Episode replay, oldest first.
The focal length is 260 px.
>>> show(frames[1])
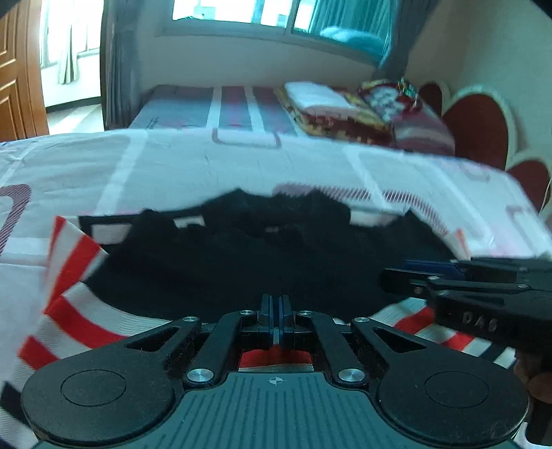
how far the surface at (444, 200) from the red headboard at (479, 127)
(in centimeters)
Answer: Just about 147.9 cm.
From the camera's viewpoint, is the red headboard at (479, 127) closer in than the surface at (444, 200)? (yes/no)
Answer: No
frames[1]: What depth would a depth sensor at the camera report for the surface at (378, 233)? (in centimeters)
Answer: About 25.6 cm.
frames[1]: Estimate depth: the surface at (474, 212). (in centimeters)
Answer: Around 37.6 cm.
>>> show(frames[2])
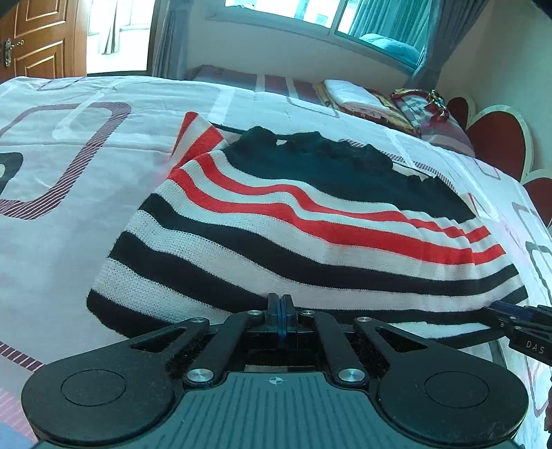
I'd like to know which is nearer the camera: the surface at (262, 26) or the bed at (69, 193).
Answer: the bed at (69, 193)
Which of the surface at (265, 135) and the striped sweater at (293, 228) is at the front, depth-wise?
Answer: The striped sweater at (293, 228) is the nearer one.
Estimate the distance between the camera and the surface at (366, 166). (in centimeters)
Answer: I'd say 30.0 cm.
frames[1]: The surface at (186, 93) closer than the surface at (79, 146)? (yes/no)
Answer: No
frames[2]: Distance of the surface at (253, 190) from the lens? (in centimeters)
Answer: Maybe 18.6 cm.
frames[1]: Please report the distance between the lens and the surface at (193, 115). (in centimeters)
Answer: Maybe 105.0 cm.
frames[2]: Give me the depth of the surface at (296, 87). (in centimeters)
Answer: Somewhere near 147.6 cm.
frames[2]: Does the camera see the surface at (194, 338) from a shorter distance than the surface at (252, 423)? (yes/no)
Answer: No
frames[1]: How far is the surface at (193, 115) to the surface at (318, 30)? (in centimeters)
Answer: My estimate is 186.7 cm.
